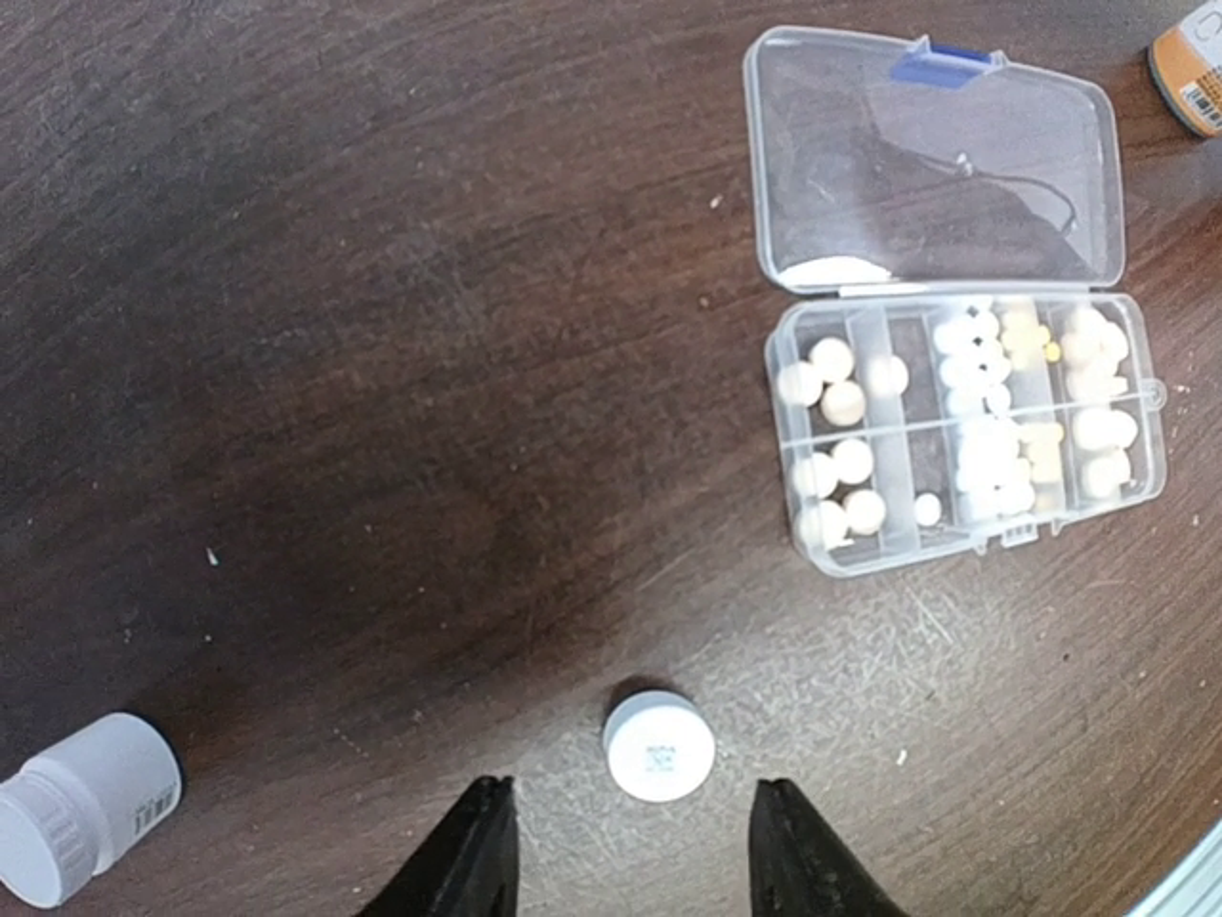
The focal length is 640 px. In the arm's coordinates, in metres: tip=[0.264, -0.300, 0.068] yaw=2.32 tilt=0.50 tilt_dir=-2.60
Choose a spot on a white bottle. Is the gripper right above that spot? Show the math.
White bottle: at (125, 788)
Spot straight below the gripper: (609, 714)
Gap right in the picture ≈ -0.123 m
Gap up in the picture ≈ -0.024 m
Picture right, in the arm's axes = (cos(yaw), sin(yaw)) = (cos(2.32), sin(2.32)) = (-0.681, 0.732)
Picture up, in the arm's axes = (-sin(yaw), cos(yaw)) = (-0.732, -0.681)
Move = gap right * picture right + gap up * picture up = -0.123 * (-0.681, 0.732) + (-0.024) * (-0.732, -0.681) = (0.101, -0.074) m
Goal = tip + move = (0.264, -0.300) + (0.101, -0.074) = (0.365, -0.374) m
Length of the move = sqrt(0.101^2 + (-0.074)^2) = 0.125 m
Lined up (within 0.02 m)? 0.125 >= 0.02, so no
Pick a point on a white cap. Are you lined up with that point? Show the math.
White cap: at (659, 744)
Spot straight below the gripper: (609, 714)
Gap right in the picture ≈ 0.012 m
Gap up in the picture ≈ -0.007 m
Picture right, in the arm's axes = (cos(yaw), sin(yaw)) = (cos(2.32), sin(2.32)) = (-0.681, 0.732)
Picture up, in the arm's axes = (-sin(yaw), cos(yaw)) = (-0.732, -0.681)
Move = gap right * picture right + gap up * picture up = 0.012 * (-0.681, 0.732) + (-0.007) * (-0.732, -0.681) = (-0.003, 0.014) m
Goal = tip + move = (0.264, -0.300) + (-0.003, 0.014) = (0.261, -0.286) m
Length of the move = sqrt((-0.003)^2 + 0.014^2) = 0.014 m
Lined up (within 0.02 m)? 0.014 < 0.02, so yes
